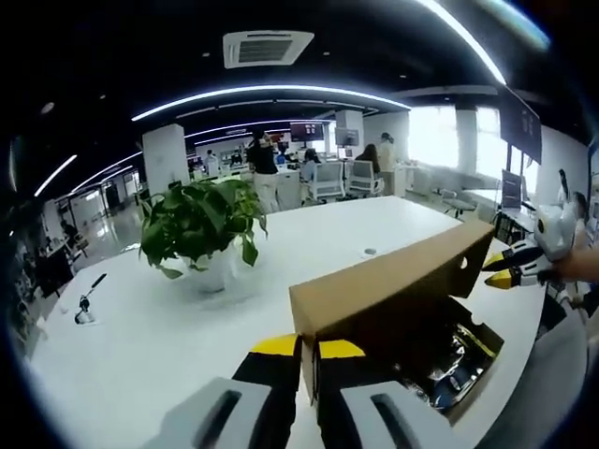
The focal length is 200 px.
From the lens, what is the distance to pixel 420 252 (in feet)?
0.481

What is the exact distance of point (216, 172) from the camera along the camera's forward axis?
15.186 ft

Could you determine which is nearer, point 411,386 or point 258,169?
point 411,386

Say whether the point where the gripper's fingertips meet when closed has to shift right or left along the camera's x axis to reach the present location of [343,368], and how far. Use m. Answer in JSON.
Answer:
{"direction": "right", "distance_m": 0.017}

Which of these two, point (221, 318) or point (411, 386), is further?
point (221, 318)

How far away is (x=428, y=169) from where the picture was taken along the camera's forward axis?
157.13 inches

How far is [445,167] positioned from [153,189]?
7393mm

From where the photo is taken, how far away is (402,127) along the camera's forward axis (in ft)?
14.316

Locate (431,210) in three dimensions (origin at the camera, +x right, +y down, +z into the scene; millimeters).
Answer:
(736, -199, 1005)

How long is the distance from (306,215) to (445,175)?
4.384 meters

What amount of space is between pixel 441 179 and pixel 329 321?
5.037 metres

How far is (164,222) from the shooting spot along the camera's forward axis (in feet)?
1.120

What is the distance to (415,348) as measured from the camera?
245 millimetres

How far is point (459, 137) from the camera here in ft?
10.051

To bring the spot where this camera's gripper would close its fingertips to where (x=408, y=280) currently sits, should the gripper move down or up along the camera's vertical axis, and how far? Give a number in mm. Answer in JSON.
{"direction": "up", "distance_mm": 27}

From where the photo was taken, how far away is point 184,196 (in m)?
0.374

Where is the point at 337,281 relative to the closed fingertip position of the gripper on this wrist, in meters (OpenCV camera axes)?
(0.021, -0.027, 0.001)

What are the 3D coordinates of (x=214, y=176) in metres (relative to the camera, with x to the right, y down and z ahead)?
(-2.518, -1.819, 4.640)

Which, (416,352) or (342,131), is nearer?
(416,352)

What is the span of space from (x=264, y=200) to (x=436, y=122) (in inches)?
179.72

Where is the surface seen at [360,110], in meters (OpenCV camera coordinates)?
(1.614, -4.145, 4.960)

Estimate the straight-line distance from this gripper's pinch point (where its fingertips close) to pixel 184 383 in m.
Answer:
0.333

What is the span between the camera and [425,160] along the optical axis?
4081 millimetres

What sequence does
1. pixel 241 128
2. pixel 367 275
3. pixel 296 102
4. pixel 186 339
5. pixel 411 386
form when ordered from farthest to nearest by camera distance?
pixel 241 128 > pixel 296 102 > pixel 186 339 > pixel 411 386 > pixel 367 275

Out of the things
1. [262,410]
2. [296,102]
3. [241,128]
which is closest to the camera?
[262,410]

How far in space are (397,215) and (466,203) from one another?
2.354m

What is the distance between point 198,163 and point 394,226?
6.338 m
